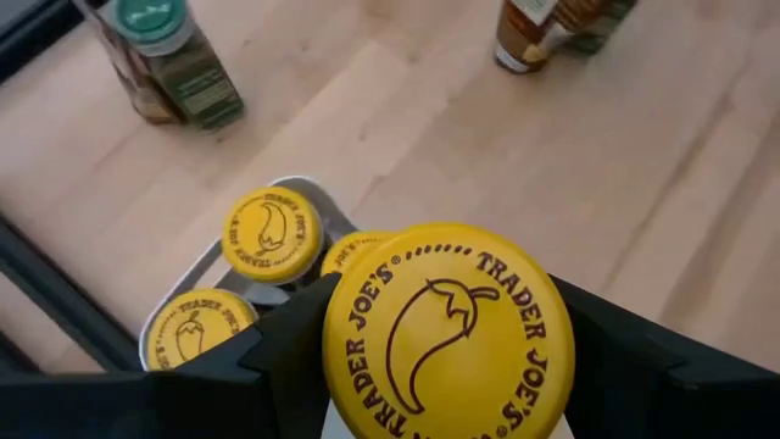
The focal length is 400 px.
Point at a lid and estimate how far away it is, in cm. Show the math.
Location: (447, 339)
Opposite edges: (324, 331), (570, 329)
Apparent size = sqrt((570 - 324)**2 + (331 - 329)**2) = 246 px
Physical size ~ 4.7 cm
Distance = focal length * physical size / apparent size = 400 * 4.7 / 246 = 7.6 cm
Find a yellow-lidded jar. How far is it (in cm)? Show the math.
Location: (272, 231)
Opposite edges: (231, 214), (316, 256)
Apparent size = sqrt((316 - 231)**2 + (256 - 214)**2) = 95 px
Physical size ~ 4.7 cm
Distance = focal length * physical size / apparent size = 400 * 4.7 / 95 = 19.8 cm
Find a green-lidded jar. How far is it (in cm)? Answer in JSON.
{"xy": [155, 23], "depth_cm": 22.5}
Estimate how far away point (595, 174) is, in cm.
33.2
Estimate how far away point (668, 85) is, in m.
0.358
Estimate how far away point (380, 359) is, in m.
0.074
